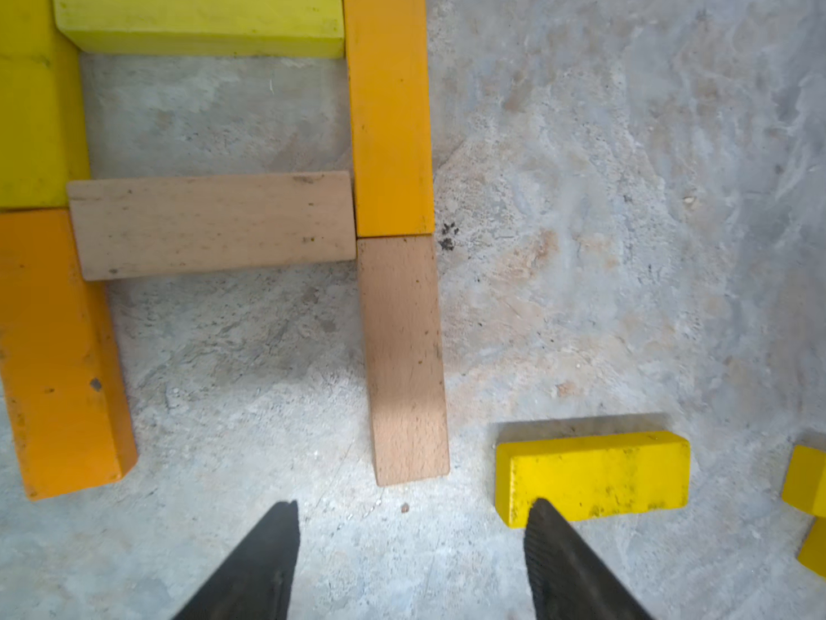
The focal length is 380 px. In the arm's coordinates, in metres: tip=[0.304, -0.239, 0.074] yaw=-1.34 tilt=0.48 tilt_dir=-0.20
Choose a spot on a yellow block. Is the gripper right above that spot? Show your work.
Yellow block: pixel (609, 475)
Going straight down, the gripper lands at: (383, 434)
Offset right in the picture ≈ 0.099 m
Offset up in the picture ≈ -0.025 m
Picture right, in the arm's axes = (cos(yaw), sin(yaw)) = (cos(-1.34), sin(-1.34)) = (0.229, -0.973)
Picture up, in the arm's axes = (-sin(yaw), cos(yaw)) = (0.973, 0.229)
Move = offset right × picture right + offset up × picture up = 0.099 × (0.229, -0.973) + (-0.025) × (0.973, 0.229) = (-0.002, -0.102) m
Goal = tip + move = (0.304, -0.239) + (-0.002, -0.102) = (0.302, -0.341) m
Distance to move = √((-0.002)² + (-0.102)²) = 0.102 m
Lined up (within 0.02 m)? 0.102 ≥ 0.02, so no
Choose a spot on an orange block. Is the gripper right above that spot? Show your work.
Orange block: pixel (50, 320)
Going straight down, the gripper lands at: (383, 434)
Offset right in the picture ≈ -0.108 m
Offset up in the picture ≈ 0.043 m
Picture right, in the arm's axes = (cos(yaw), sin(yaw)) = (cos(-1.34), sin(-1.34)) = (0.229, -0.973)
Picture up, in the arm's axes = (-sin(yaw), cos(yaw)) = (0.973, 0.229)
Move = offset right × picture right + offset up × picture up = -0.108 × (0.229, -0.973) + 0.043 × (0.973, 0.229) = (0.017, 0.115) m
Goal = tip + move = (0.304, -0.239) + (0.017, 0.115) = (0.321, -0.124) m
Distance to move = √(0.017² + 0.115²) = 0.116 m
Lined up (within 0.02 m)? 0.116 ≥ 0.02, so no
